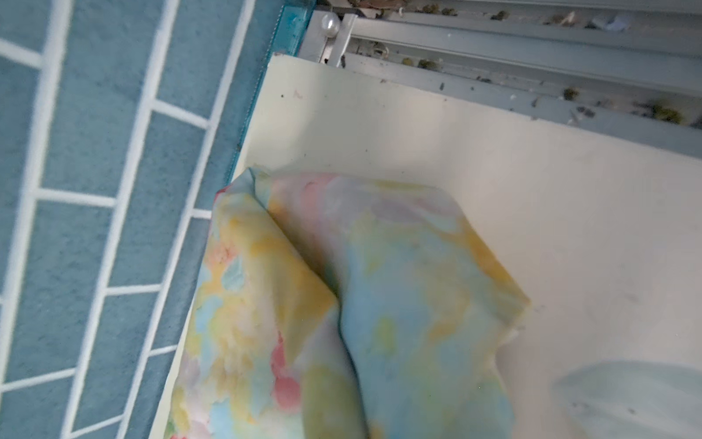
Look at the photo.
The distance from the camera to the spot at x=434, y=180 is 0.119 m.
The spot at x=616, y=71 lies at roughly 0.106 m from the camera.
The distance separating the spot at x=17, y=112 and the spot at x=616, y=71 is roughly 0.259 m.
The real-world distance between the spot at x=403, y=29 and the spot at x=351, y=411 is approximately 0.165 m.
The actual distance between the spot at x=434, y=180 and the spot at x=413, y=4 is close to 0.132 m.
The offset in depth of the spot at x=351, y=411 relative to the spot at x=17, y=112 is -0.075 m.
